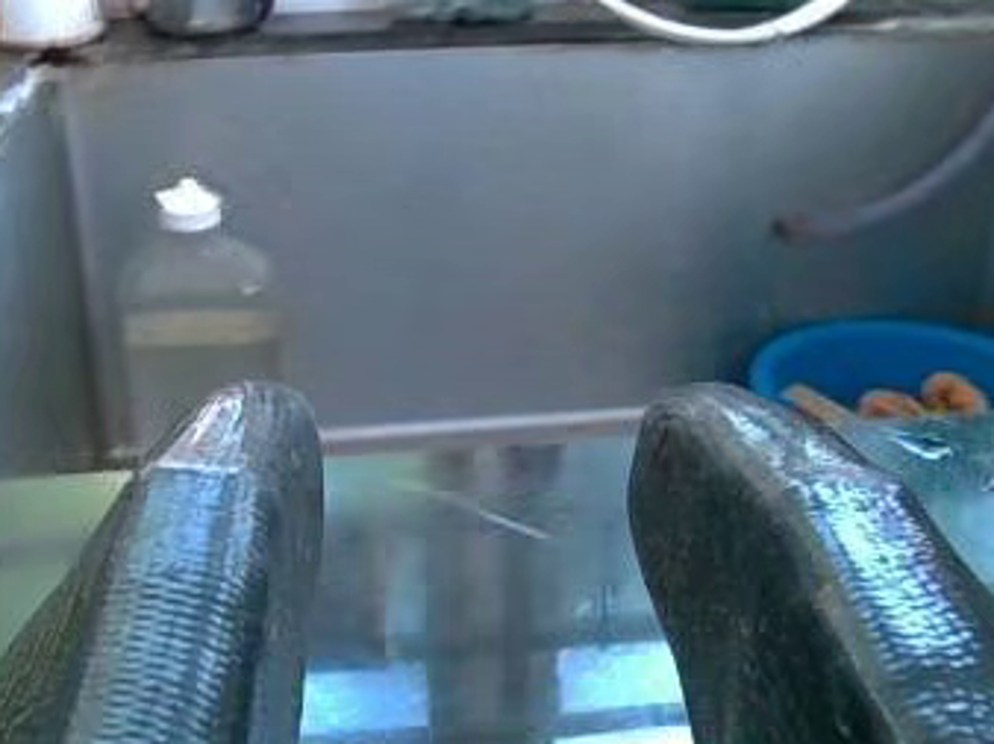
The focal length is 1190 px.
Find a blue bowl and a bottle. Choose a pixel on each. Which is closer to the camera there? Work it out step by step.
Blue bowl: pixel (839, 357), depth ≈ 65.2 cm
Bottle: pixel (198, 307), depth ≈ 57.3 cm
Comparison: 57.3 < 65.2
Closer to the camera: bottle
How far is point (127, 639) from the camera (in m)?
0.063
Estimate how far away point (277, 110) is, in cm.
58.7
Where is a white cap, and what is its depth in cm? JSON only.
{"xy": [186, 204], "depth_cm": 55.4}
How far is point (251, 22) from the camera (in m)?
0.588
